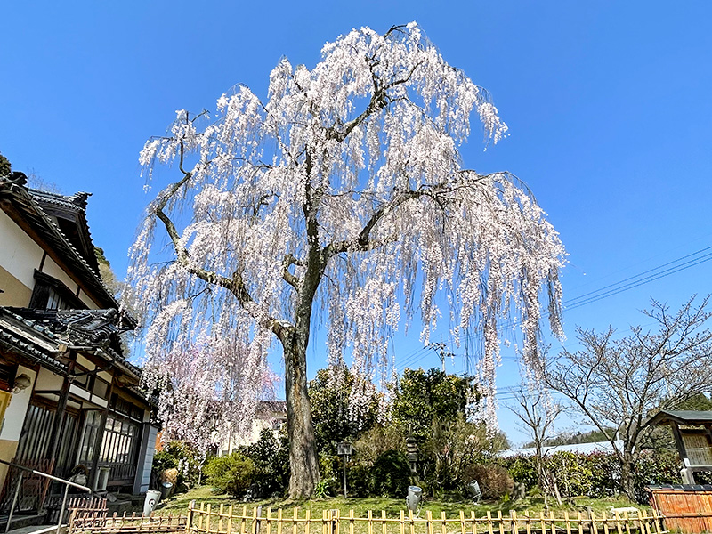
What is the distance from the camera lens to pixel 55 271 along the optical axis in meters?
8.77

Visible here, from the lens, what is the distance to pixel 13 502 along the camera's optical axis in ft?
17.7

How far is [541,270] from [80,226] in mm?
10034

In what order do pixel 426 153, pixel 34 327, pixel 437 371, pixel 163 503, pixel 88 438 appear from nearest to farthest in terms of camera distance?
pixel 34 327
pixel 426 153
pixel 88 438
pixel 163 503
pixel 437 371

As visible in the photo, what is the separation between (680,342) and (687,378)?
1.34m

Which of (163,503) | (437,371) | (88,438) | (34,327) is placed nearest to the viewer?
(34,327)

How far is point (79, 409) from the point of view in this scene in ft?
30.9

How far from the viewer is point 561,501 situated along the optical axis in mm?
10141

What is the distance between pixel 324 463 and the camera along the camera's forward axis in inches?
476

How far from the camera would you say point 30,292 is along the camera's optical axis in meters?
7.60

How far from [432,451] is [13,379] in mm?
10357

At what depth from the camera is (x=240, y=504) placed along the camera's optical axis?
33.0ft

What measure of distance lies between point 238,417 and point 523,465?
10.1 m

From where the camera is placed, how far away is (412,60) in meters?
8.45

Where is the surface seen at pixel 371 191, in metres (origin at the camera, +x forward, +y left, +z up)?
(8.05, -0.29, 1.42)

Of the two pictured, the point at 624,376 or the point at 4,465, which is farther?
the point at 624,376

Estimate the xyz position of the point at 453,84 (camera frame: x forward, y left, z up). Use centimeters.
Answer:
(805, -184, 343)

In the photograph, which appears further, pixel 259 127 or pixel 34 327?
pixel 259 127

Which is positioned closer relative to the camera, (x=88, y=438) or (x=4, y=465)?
(x=4, y=465)

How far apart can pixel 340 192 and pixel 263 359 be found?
11.4ft

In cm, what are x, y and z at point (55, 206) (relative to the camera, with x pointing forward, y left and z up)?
(948, 667, 135)

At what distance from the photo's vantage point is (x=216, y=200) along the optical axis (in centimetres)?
878

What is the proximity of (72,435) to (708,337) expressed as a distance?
17.5 meters
